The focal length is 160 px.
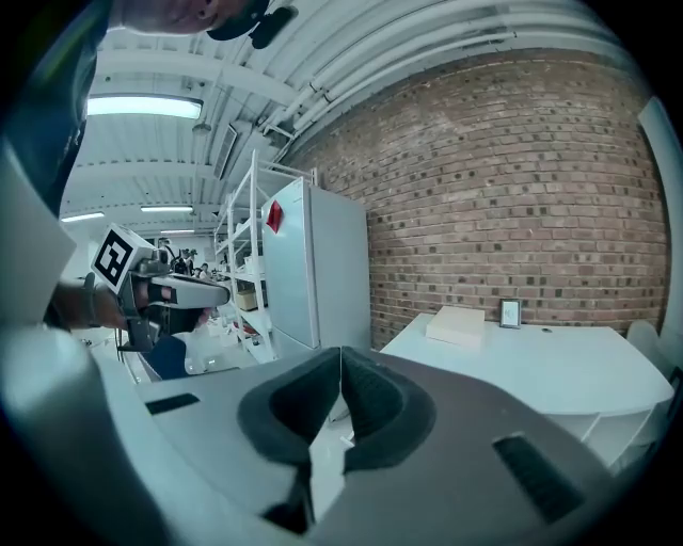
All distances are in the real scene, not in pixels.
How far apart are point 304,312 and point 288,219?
0.474 metres

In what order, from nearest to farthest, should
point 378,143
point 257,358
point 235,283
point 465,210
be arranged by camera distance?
point 465,210, point 378,143, point 257,358, point 235,283

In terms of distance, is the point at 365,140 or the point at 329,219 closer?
the point at 329,219

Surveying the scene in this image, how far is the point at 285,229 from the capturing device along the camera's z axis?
800 millimetres

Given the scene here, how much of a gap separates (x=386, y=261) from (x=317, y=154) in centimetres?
131.5

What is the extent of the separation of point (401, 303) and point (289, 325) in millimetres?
735

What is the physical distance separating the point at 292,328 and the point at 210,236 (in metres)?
5.105

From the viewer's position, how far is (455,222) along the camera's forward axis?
77.1 cm

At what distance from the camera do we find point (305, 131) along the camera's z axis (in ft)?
4.942

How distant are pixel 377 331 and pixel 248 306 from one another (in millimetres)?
1279

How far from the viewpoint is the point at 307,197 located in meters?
0.708

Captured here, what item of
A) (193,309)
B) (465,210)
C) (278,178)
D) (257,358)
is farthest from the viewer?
(257,358)

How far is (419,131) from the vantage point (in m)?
0.790

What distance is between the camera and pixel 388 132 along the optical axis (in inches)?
36.57

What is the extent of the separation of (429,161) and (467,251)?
0.586 metres

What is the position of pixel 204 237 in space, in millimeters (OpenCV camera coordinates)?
(-4107, -1032, 3936)

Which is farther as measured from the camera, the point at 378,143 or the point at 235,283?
the point at 235,283

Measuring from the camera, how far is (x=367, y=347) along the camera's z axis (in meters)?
1.138

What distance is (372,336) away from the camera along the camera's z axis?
1.232m

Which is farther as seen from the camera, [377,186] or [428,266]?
[377,186]

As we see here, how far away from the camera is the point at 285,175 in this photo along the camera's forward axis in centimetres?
118.4

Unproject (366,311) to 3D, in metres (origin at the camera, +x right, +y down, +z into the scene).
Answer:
(0.178, 0.284, 1.104)

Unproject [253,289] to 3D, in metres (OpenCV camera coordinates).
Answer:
(-1.001, 0.206, 1.704)
